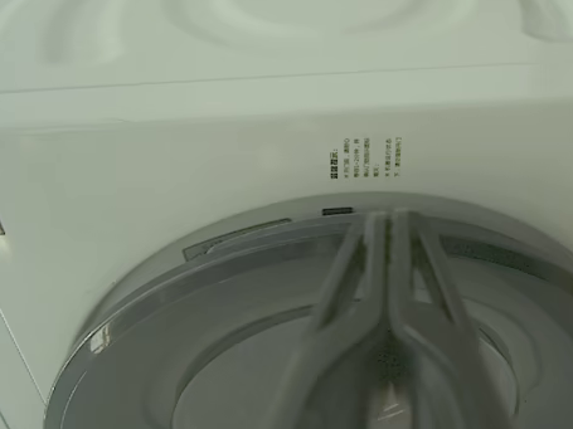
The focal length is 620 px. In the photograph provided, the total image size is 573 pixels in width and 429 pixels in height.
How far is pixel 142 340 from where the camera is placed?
420 mm

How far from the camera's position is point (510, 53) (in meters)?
0.402

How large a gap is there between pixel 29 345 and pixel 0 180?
143 mm

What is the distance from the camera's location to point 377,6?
19.14 inches

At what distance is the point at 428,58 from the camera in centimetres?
39.7

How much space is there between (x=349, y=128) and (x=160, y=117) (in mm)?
109

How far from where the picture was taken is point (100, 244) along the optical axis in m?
0.425

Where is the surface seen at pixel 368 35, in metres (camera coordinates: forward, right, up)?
(0.435, 0.058, 0.129)

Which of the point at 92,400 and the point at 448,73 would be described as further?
the point at 92,400

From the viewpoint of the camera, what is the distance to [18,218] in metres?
0.412

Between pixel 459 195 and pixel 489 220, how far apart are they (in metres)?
0.026

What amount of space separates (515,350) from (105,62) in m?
0.354

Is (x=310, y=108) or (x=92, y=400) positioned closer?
(x=310, y=108)

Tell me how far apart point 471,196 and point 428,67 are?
0.091m

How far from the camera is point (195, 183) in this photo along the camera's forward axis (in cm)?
39.7

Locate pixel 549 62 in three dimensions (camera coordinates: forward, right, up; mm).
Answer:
(390, 176, 102)

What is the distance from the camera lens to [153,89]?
0.381 m

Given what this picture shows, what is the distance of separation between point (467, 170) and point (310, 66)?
12.2 cm

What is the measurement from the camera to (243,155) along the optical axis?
0.385m

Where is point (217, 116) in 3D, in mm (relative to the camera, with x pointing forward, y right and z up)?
(368, -40, 58)
